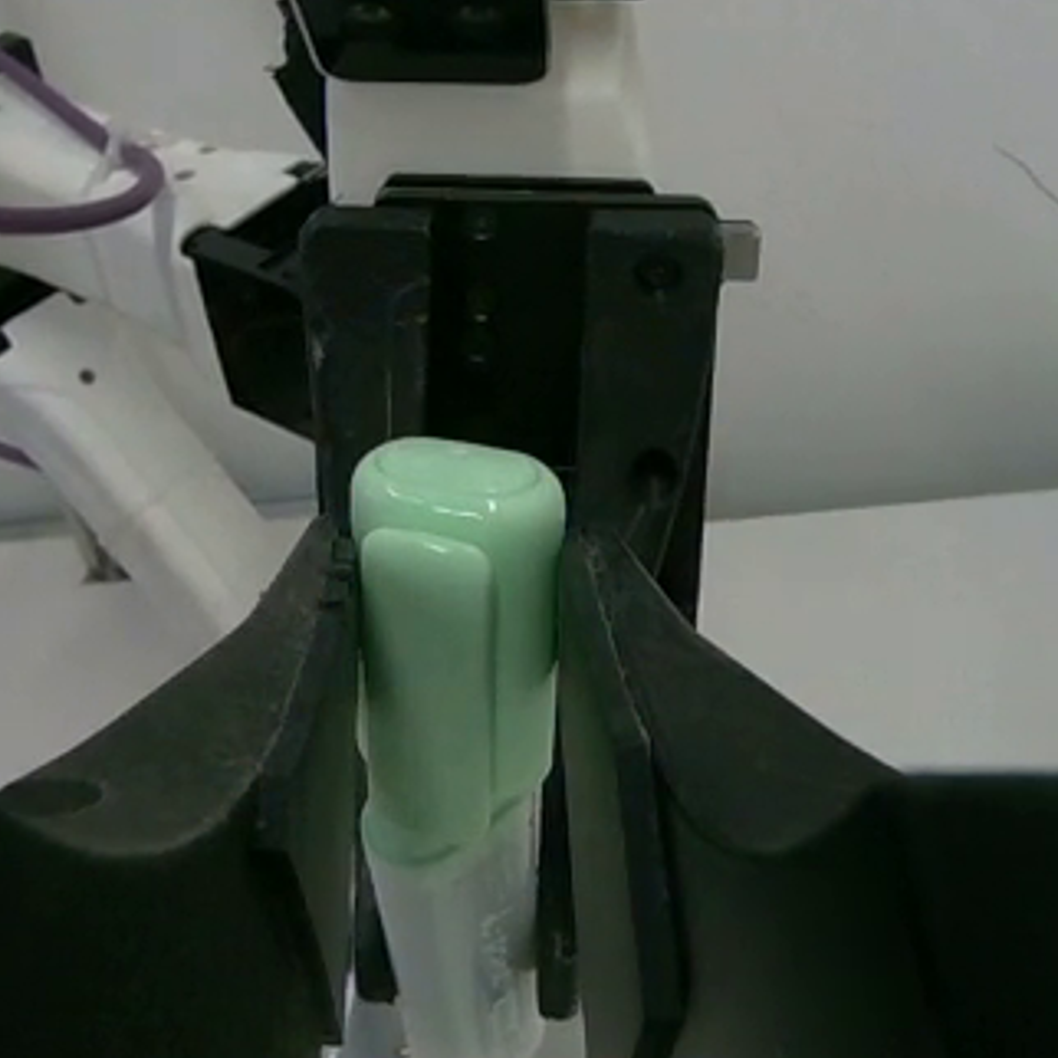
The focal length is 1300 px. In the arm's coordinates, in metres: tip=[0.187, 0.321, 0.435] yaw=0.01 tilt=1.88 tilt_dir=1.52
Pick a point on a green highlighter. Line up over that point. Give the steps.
Green highlighter: at (455, 524)
Going straight down, the gripper lands at: (465, 556)
Error right in the picture ≈ 0.003 m
Error up in the picture ≈ -0.013 m, ignoring height (the point only appears above the landing spot because of the viewpoint)
Picture right, in the arm's axes = (cos(yaw), sin(yaw)) = (cos(0.01), sin(0.01)) = (1.000, 0.010)
Picture up, in the arm's axes = (-sin(yaw), cos(yaw)) = (-0.010, 1.000)
Move = error right × picture right + error up × picture up = 0.003 × (1.000, 0.010) + (-0.013) × (-0.010, 1.000) = (0.003, -0.013) m
Goal = tip + move = (0.187, 0.321) + (0.003, -0.013) = (0.190, 0.308) m
Length of the move = √(0.003² + (-0.013)²) = 0.013 m
Already lined up (within 0.02 m)? 0.013 < 0.02, so yes
